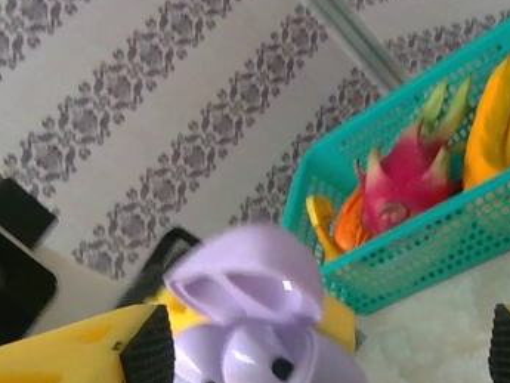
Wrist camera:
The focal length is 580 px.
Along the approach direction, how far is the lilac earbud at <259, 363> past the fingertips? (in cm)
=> 2.6 cm
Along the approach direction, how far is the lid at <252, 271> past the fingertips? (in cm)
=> 2.3 cm
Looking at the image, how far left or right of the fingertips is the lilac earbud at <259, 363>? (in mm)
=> Left 17 mm
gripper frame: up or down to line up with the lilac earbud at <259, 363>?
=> Down
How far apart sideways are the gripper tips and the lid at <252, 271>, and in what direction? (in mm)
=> Left 16 mm
